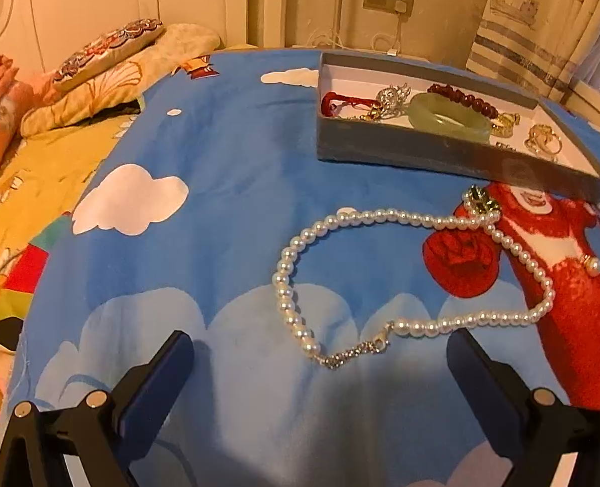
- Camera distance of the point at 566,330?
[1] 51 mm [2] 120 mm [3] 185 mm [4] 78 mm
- [2]
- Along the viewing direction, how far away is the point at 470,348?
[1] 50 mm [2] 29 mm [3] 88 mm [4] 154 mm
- [3]
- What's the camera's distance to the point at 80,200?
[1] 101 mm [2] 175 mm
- [2]
